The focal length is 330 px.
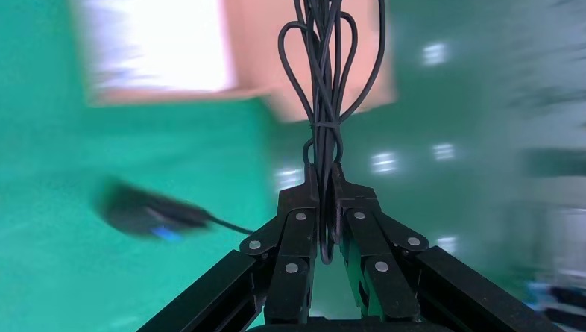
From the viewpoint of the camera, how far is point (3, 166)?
0.301 metres

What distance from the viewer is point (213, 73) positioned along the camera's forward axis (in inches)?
16.78

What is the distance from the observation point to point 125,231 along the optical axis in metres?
0.363

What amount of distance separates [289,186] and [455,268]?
1.375ft

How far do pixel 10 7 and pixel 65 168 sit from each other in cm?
15.1

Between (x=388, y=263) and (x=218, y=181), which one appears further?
(x=218, y=181)

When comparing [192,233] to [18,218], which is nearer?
[18,218]

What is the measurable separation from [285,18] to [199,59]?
0.403 ft

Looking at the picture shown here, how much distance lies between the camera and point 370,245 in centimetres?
9.9

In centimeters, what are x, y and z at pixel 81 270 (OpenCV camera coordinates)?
(-21.7, 10.7, 33.7)

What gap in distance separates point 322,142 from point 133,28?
0.327 meters

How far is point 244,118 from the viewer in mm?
457

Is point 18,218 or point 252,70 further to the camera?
point 252,70

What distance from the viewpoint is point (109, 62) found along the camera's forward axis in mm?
353

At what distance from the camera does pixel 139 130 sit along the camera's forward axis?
373 millimetres

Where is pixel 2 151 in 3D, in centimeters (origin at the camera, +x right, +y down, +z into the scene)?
(-26.3, -1.3, 30.1)

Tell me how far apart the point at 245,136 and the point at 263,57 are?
11.0cm

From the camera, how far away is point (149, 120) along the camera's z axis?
38.0 centimetres

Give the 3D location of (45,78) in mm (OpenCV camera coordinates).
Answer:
(-239, -84, 321)

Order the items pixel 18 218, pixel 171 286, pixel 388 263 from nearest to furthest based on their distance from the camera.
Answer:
pixel 388 263
pixel 18 218
pixel 171 286

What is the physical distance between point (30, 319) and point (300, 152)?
0.372 metres

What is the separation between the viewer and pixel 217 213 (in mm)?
431

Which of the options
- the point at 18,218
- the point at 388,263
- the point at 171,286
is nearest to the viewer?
the point at 388,263
